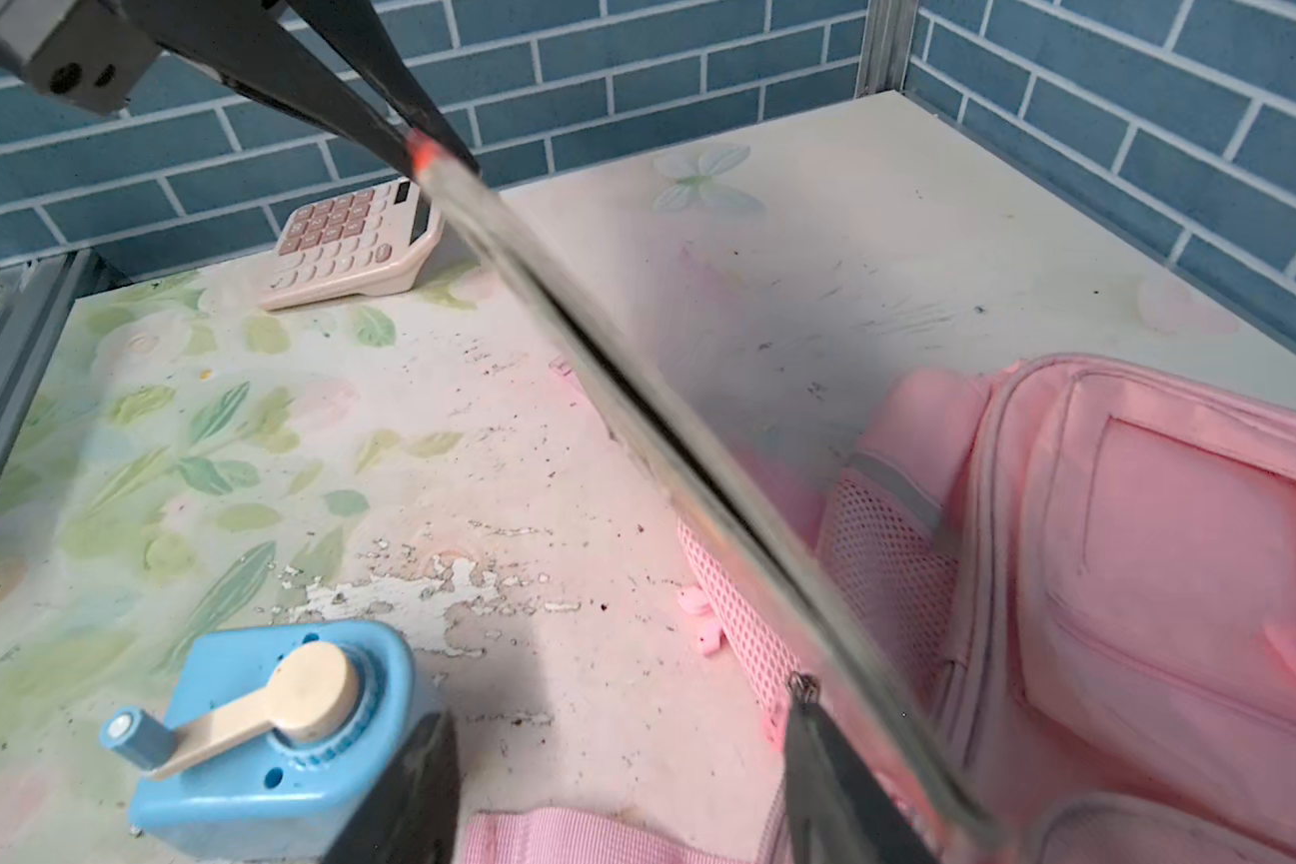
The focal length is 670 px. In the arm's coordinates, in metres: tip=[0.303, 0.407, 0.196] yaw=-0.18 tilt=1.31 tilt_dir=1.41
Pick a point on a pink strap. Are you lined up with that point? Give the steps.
Pink strap: at (550, 854)
Where the gripper would land if lowered vertically: below the image
Error right in the image ≈ -0.031 m
Error up in the image ≈ 0.033 m
Image right, in the arm's axes = (cos(yaw), sin(yaw)) = (cos(-0.18), sin(-0.18)) = (0.984, -0.179)
Image up, in the arm's axes = (-sin(yaw), cos(yaw)) = (0.179, 0.984)
Move = error right × image right + error up × image up = -0.031 × (0.984, -0.179) + 0.033 × (0.179, 0.984) = (-0.025, 0.038) m
New position = tip + move = (0.303, 0.407) + (-0.025, 0.038) = (0.278, 0.445) m
Length of the move = √((-0.025)² + 0.038²) = 0.045 m
Lined up (within 0.02 m)? 0.045 ≥ 0.02, so no
